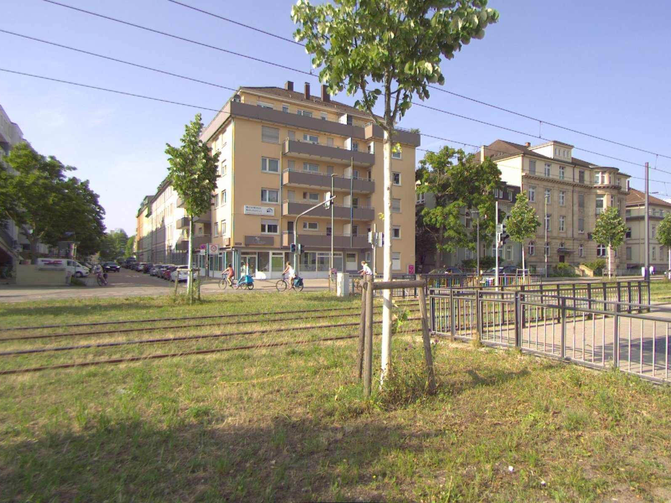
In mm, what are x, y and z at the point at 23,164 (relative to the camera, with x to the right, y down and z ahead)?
(-21542, -5742, 29125)

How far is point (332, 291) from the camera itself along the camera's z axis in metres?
18.4

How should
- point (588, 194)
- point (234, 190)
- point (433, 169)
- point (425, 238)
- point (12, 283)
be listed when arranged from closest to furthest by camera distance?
point (12, 283) → point (234, 190) → point (433, 169) → point (425, 238) → point (588, 194)

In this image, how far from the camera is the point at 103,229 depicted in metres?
69.5

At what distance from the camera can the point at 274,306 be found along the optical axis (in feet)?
43.9

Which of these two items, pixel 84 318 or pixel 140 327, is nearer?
pixel 140 327

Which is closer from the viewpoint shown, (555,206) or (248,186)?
(248,186)

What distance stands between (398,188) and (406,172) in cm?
206

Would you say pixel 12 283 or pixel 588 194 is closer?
pixel 12 283

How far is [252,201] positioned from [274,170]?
11.9 feet

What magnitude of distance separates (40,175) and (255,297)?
86.9 ft

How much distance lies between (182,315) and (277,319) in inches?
107

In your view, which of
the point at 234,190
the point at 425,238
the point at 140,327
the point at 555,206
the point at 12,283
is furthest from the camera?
the point at 555,206

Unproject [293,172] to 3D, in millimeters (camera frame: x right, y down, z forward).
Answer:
(-3867, -7025, 38114)

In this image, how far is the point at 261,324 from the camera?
32.6 feet

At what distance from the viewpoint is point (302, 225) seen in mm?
40217

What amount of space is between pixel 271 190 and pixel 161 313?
93.2ft

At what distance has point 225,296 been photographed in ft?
51.9

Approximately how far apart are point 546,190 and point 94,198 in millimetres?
68011

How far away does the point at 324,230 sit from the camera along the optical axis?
4141 centimetres

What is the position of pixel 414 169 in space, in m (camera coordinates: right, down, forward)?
(8.95, -9.02, 46.77)

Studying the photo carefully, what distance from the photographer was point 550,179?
60002 millimetres

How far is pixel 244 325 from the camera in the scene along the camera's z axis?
9.72 meters
